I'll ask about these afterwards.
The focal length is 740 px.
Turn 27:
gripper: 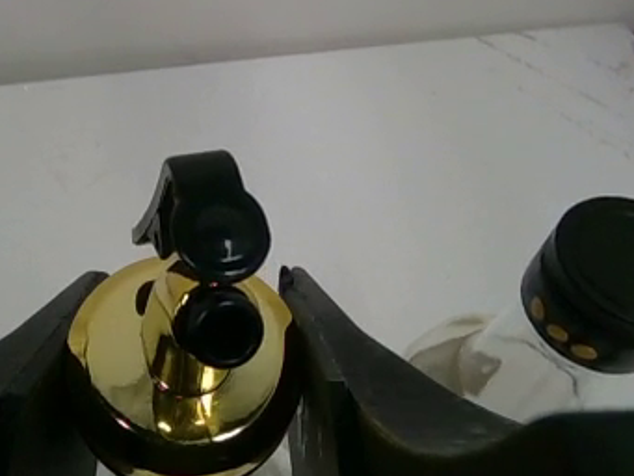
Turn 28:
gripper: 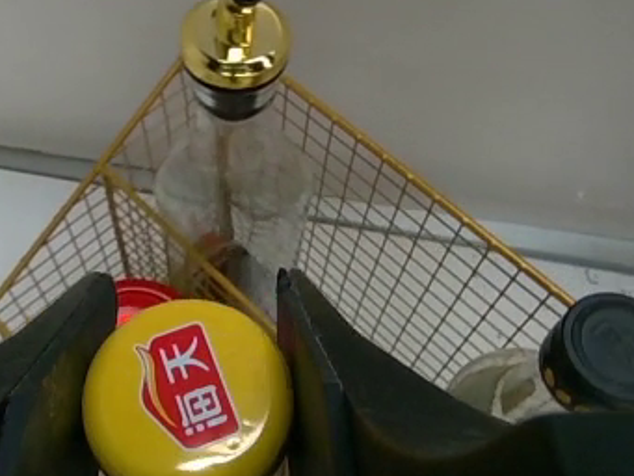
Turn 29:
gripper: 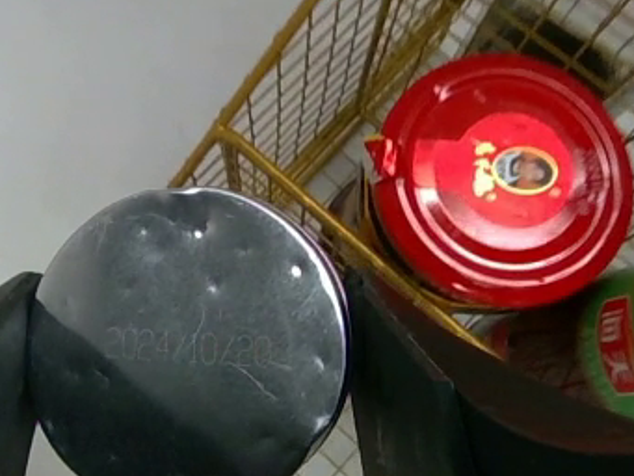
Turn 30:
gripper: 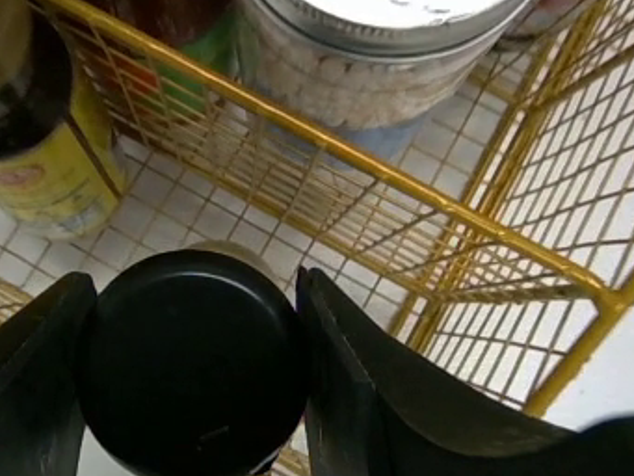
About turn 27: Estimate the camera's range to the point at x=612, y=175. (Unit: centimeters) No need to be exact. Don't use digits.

Fifty centimetres.

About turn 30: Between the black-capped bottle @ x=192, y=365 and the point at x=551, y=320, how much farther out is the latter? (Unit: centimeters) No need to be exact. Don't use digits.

Eighteen centimetres.

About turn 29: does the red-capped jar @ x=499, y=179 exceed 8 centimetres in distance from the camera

Yes.

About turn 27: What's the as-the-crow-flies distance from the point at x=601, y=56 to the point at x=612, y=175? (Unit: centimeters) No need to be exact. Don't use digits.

Twelve centimetres.

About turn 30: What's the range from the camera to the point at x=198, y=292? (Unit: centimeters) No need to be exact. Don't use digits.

Twelve centimetres.

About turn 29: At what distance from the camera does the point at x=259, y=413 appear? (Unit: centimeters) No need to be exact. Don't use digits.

Twelve centimetres.

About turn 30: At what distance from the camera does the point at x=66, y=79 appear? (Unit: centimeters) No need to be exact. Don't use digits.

Fifteen centimetres.

